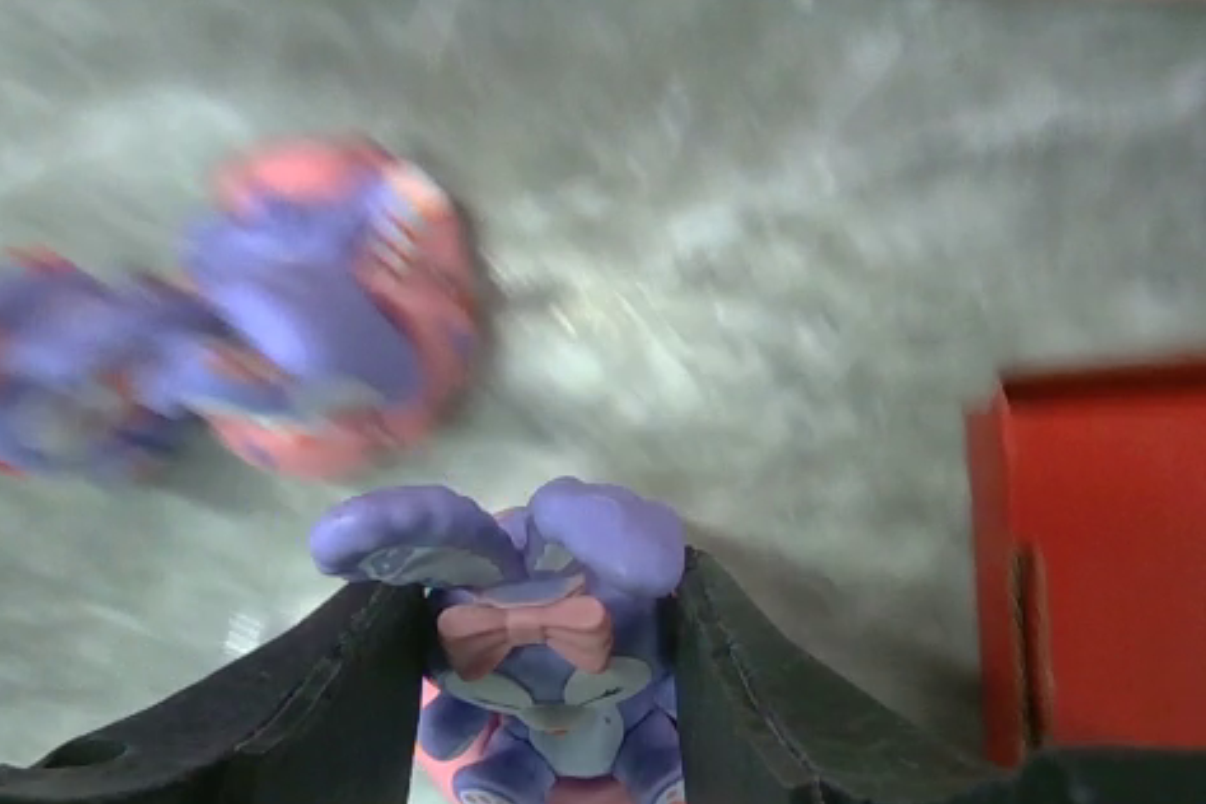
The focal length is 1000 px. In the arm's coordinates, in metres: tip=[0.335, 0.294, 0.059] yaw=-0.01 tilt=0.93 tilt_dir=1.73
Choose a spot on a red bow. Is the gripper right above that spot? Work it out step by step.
Red bow: at (477, 632)
Spot straight below the gripper: (548, 574)
Gap right in the picture ≈ -0.004 m
Gap up in the picture ≈ -0.005 m
Picture right, in the arm's axes = (cos(yaw), sin(yaw)) = (cos(-0.01), sin(-0.01)) = (1.000, -0.010)
Picture up, in the arm's axes = (-sin(yaw), cos(yaw)) = (0.010, 1.000)
Move = gap right · picture right + gap up · picture up = -0.004 · (1.000, -0.010) + (-0.005) · (0.010, 1.000) = (-0.004, -0.005) m
Target = tip + move = (0.335, 0.294) + (-0.004, -0.005) = (0.331, 0.289) m
Length of the move = √((-0.004)² + (-0.005)²) = 0.006 m
Lined up (within 0.02 m)? 0.006 < 0.02, so yes
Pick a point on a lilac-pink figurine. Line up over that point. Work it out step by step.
Lilac-pink figurine: at (550, 711)
Spot straight below the gripper: (548, 574)
Gap right in the picture ≈ 0.002 m
Gap up in the picture ≈ -0.019 m
Picture right, in the arm's axes = (cos(yaw), sin(yaw)) = (cos(-0.01), sin(-0.01)) = (1.000, -0.010)
Picture up, in the arm's axes = (-sin(yaw), cos(yaw)) = (0.010, 1.000)
Move = gap right · picture right + gap up · picture up = 0.002 · (1.000, -0.010) + (-0.019) · (0.010, 1.000) = (0.002, -0.019) m
Target = tip + move = (0.335, 0.294) + (0.002, -0.019) = (0.337, 0.275) m
Length of the move = √(0.002² + (-0.019)²) = 0.019 m
Lined up before the move (within 0.02 m)? 0.019 < 0.02, so yes
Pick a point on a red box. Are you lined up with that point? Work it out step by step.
Red box: at (1179, 512)
Spot straight below the gripper: (548, 574)
Gap right in the picture ≈ 0.092 m
Gap up in the picture ≈ 0.010 m
Picture right, in the arm's axes = (cos(yaw), sin(yaw)) = (cos(-0.01), sin(-0.01)) = (1.000, -0.010)
Picture up, in the arm's axes = (-sin(yaw), cos(yaw)) = (0.010, 1.000)
Move = gap right · picture right + gap up · picture up = 0.092 · (1.000, -0.010) + 0.010 · (0.010, 1.000) = (0.092, 0.009) m
Target = tip + move = (0.335, 0.294) + (0.092, 0.009) = (0.427, 0.303) m
Length of the move = √(0.092² + 0.009²) = 0.092 m
Lined up (within 0.02 m)? 0.092 ≥ 0.02, so no
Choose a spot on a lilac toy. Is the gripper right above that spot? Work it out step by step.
Lilac toy: at (59, 367)
Spot straight below the gripper: (548, 574)
Gap right in the picture ≈ -0.067 m
Gap up in the picture ≈ 0.030 m
Picture right, in the arm's axes = (cos(yaw), sin(yaw)) = (cos(-0.01), sin(-0.01)) = (1.000, -0.010)
Picture up, in the arm's axes = (-sin(yaw), cos(yaw)) = (0.010, 1.000)
Move = gap right · picture right + gap up · picture up = -0.067 · (1.000, -0.010) + 0.030 · (0.010, 1.000) = (-0.067, 0.031) m
Target = tip + move = (0.335, 0.294) + (-0.067, 0.031) = (0.268, 0.325) m
Length of the move = √((-0.067)² + 0.031²) = 0.074 m
Lined up (within 0.02 m)? 0.074 ≥ 0.02, so no
